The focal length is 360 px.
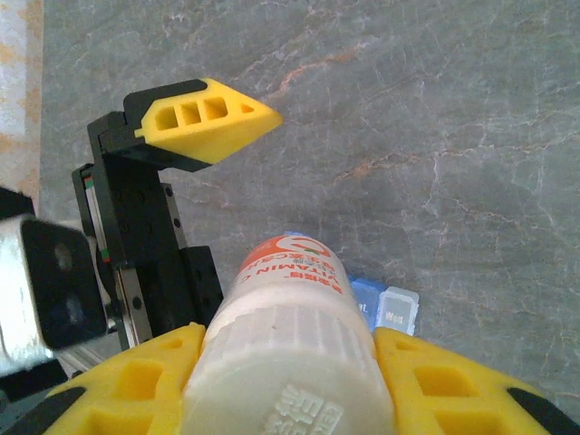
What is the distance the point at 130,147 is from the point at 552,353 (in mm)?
304

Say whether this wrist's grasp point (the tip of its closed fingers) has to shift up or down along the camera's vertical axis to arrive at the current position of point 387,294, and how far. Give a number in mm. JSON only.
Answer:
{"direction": "down", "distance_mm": 30}

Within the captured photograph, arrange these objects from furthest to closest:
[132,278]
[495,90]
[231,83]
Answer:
[231,83]
[495,90]
[132,278]

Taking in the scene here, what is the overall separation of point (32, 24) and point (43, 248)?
67.3cm

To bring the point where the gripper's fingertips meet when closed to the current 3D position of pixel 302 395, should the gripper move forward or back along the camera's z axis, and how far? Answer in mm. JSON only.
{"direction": "back", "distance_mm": 33}

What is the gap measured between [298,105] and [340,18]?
82mm

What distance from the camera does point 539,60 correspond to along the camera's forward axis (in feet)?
0.788

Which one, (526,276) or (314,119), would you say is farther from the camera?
(314,119)

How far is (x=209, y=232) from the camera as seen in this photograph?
0.405 m

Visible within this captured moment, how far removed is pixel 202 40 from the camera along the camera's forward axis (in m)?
0.384

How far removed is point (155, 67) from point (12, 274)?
15.41 inches

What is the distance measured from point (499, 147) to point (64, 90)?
57.6 centimetres

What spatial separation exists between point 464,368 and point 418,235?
0.766 ft

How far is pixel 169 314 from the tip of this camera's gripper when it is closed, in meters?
0.091

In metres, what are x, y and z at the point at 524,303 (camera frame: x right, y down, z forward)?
(0.169, 0.065, 0.258)

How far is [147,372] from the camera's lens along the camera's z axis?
0.069m

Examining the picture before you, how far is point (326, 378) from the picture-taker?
0.061 metres

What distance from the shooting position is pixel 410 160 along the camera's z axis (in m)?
0.288

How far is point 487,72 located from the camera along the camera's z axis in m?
0.256

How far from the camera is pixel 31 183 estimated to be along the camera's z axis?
64.7 cm

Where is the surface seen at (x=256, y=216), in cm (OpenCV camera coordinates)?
(-3.8, 0.2, 37.0)

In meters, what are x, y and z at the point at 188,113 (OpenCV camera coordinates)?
(-0.047, -0.045, 0.158)

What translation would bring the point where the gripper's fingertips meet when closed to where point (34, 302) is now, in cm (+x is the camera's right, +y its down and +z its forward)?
(-7.1, -1.1, 0.2)

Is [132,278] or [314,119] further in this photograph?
[314,119]

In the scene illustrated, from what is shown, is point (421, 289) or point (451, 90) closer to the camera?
point (451, 90)

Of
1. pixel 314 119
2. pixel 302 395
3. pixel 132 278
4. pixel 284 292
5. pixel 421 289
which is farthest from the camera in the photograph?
pixel 314 119

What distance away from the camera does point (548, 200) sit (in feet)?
0.803
